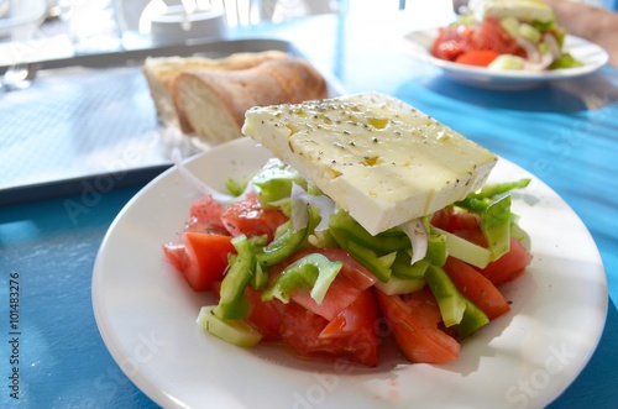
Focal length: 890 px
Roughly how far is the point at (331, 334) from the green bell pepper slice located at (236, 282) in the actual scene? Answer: ~5.5 cm
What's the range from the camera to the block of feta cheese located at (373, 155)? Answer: ~45.1 cm
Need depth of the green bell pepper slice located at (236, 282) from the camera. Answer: ~43.7 cm
